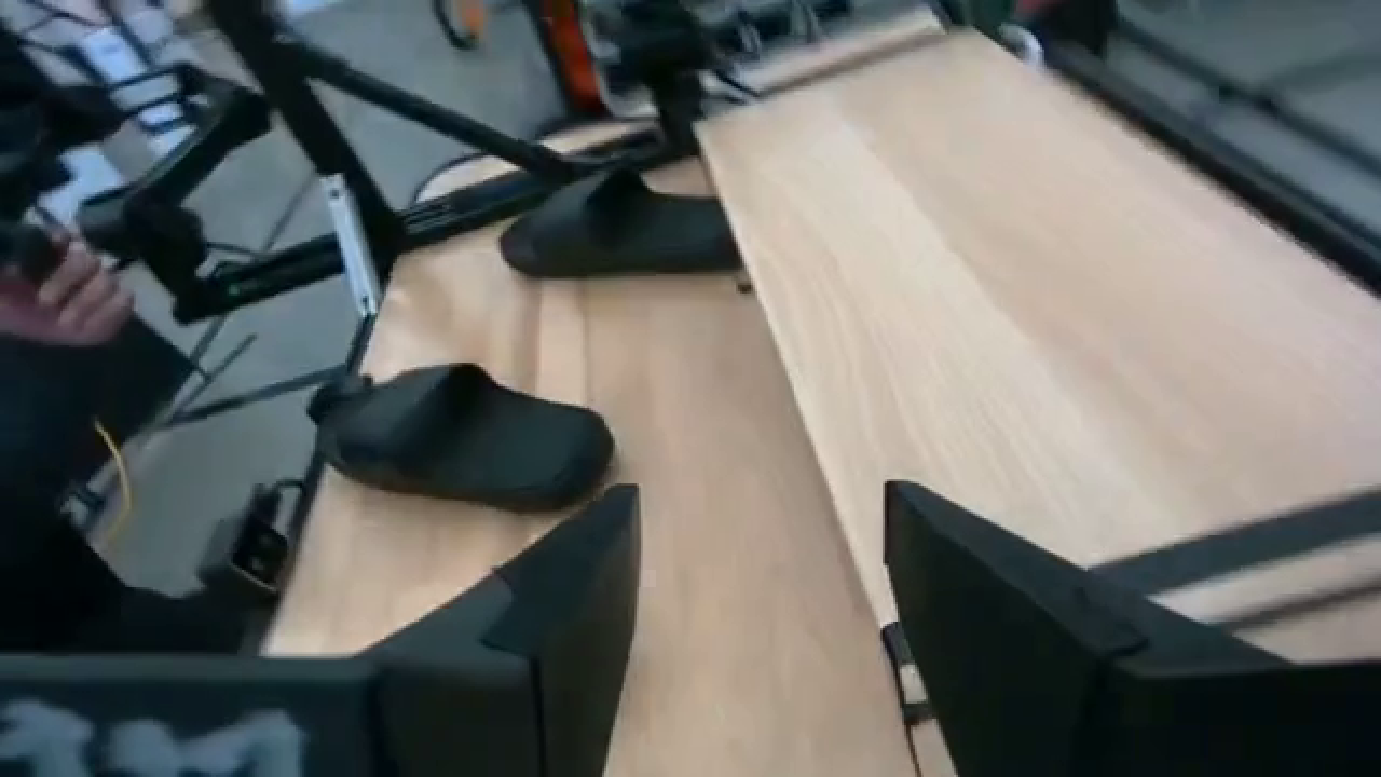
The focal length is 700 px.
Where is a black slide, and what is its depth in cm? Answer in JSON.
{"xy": [439, 434], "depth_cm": 49.7}
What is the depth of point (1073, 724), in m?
0.060
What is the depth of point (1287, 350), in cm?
22.3
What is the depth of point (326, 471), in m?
0.571
